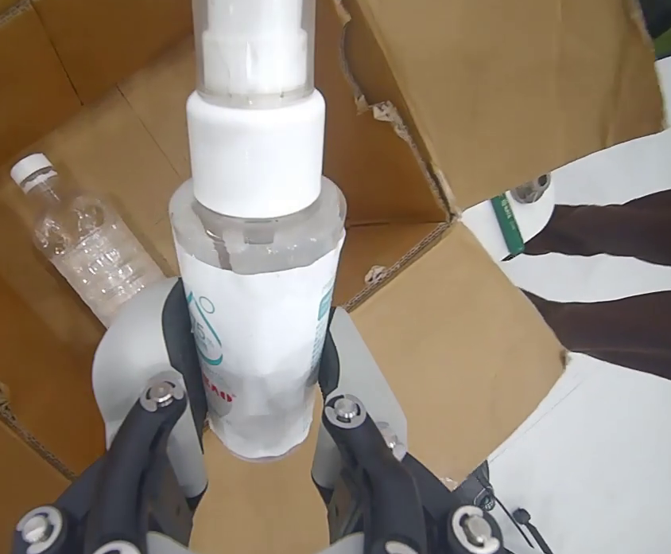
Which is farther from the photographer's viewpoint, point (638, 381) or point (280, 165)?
point (638, 381)

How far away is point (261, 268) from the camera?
0.274 feet

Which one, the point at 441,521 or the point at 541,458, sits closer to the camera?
the point at 441,521

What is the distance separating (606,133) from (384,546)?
9.66 inches

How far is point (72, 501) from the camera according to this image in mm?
63

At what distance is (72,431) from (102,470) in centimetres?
20.8

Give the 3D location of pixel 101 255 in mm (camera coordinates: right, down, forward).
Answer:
(-192, -20, 287)

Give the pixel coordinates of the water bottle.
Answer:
[97, 252]

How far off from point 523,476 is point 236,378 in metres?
1.775

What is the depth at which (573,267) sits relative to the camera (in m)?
1.521

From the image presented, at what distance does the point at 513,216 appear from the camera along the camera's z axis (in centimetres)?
52.6

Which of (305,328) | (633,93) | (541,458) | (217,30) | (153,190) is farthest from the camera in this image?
(541,458)

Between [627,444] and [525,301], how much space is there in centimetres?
205.6

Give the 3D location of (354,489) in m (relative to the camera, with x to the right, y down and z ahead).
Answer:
(0.004, 0.045, 0.078)

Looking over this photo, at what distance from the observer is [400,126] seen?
25.8 centimetres

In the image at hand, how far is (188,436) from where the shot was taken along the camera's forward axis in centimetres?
8.3

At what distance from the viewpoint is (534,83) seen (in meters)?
0.229

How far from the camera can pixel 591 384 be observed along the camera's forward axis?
1.674 metres
